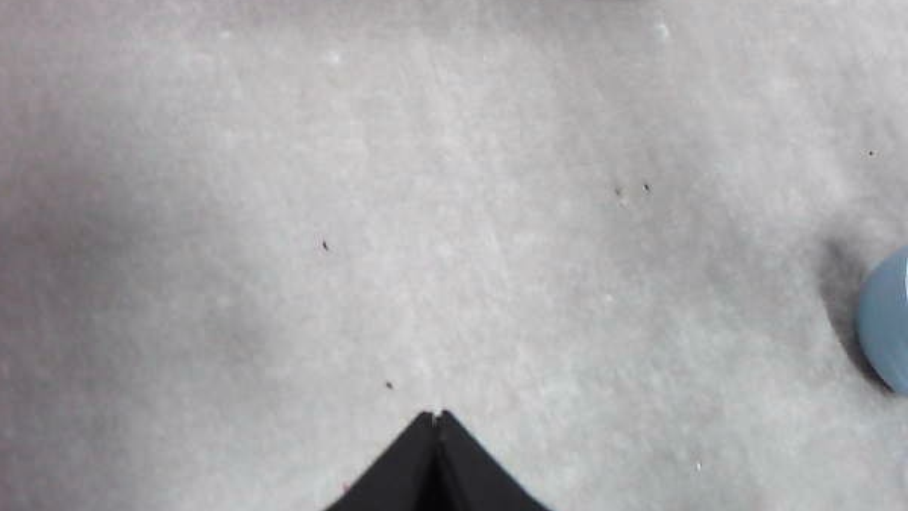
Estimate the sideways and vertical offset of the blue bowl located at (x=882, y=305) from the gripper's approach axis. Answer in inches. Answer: 11.2 right, 3.5 down
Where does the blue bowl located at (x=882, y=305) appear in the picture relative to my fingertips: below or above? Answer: above
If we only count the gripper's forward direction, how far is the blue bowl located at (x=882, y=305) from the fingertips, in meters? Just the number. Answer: 0.305
